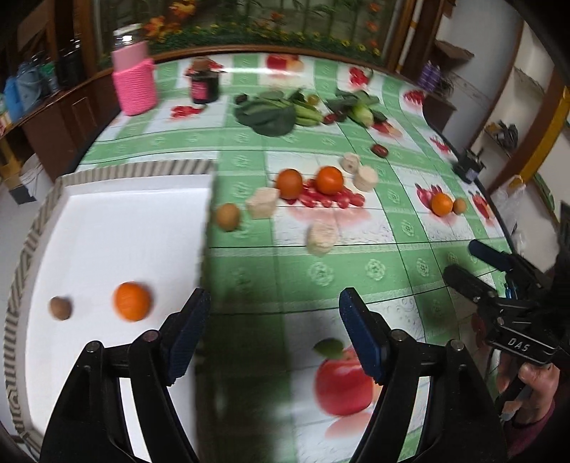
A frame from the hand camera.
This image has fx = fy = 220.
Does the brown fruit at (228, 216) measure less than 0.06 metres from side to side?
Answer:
yes
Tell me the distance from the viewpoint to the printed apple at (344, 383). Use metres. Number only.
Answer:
0.134
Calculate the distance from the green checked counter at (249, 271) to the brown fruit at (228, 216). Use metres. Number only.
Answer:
0.050
